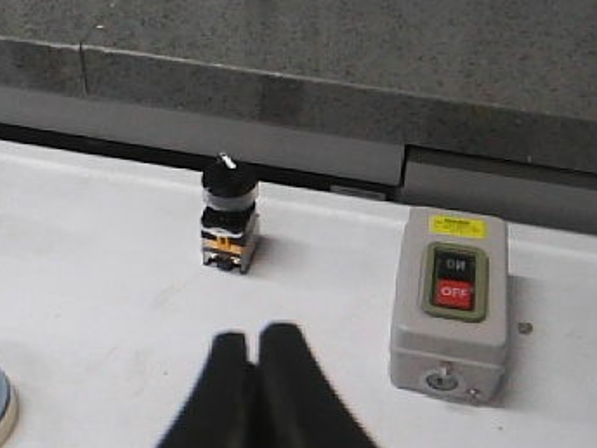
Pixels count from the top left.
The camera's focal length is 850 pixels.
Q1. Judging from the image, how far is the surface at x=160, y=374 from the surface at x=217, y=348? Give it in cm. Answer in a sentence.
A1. I'd say 39.1 cm.

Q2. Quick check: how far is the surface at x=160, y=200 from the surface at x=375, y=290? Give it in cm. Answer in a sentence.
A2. I'd say 16.2 cm.

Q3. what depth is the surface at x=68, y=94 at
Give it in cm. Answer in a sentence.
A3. The surface at x=68, y=94 sits about 58.2 cm away.

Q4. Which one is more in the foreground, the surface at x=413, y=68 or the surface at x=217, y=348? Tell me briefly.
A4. The surface at x=217, y=348, I think.

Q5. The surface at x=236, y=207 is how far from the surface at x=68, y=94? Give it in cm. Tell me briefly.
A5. ~16.5 cm

